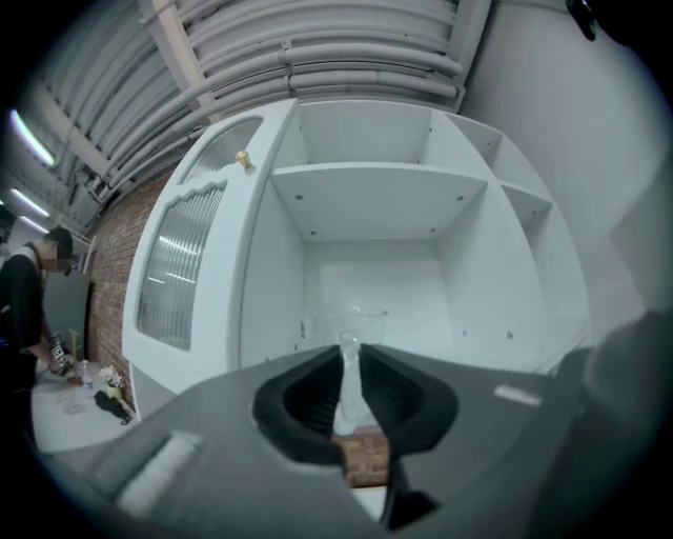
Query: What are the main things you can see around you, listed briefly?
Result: White cabinet, person, table, brick wall, ceiling pipes, lights
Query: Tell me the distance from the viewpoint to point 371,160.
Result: 0.519 m
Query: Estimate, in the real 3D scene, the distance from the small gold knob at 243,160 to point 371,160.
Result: 0.477 m
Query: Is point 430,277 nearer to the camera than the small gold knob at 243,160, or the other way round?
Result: the small gold knob at 243,160
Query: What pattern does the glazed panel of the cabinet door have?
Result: Vertical ribbed lines
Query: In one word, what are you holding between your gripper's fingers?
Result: Glass
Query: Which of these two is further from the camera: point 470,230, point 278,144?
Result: point 470,230
